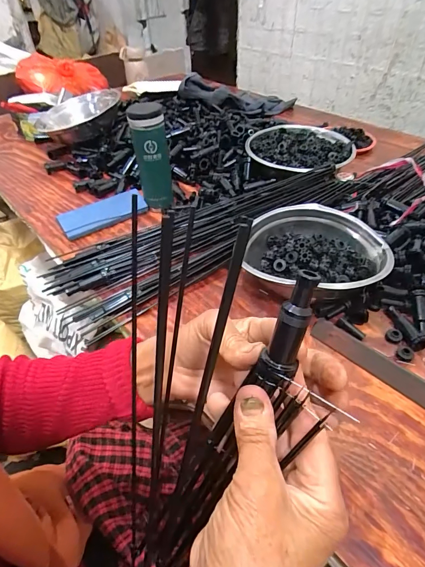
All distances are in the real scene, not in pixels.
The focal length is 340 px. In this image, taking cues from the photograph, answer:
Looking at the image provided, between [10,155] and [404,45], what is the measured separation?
5.190 ft

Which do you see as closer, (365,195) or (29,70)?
(365,195)

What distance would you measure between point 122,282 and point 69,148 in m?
0.574

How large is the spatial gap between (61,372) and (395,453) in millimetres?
339

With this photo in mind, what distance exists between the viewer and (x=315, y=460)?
7.69 inches

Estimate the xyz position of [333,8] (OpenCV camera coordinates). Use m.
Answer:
(0.597, -1.360, 1.700)

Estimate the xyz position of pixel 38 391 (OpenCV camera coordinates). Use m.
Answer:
(-0.160, 0.099, 0.315)

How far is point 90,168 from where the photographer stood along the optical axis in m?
0.828

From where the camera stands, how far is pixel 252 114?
1.040 m

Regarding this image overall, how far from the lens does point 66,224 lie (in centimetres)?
64.4

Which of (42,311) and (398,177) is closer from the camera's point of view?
(398,177)

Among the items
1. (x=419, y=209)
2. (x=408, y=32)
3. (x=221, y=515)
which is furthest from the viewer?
(x=408, y=32)

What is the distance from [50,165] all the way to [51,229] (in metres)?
0.288

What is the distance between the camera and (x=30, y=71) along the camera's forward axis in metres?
1.163

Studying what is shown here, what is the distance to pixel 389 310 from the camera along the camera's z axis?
1.544ft

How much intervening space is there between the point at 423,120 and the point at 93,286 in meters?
1.712

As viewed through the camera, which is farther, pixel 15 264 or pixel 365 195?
pixel 15 264

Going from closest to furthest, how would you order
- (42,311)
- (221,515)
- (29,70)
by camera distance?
(221,515)
(42,311)
(29,70)

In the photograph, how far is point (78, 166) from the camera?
849 mm

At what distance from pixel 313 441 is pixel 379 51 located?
72.92 inches

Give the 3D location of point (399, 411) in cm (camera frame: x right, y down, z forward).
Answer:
(20.7, 14.1, 38.0)

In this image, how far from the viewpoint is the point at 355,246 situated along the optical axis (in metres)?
0.525

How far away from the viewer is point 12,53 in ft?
7.030
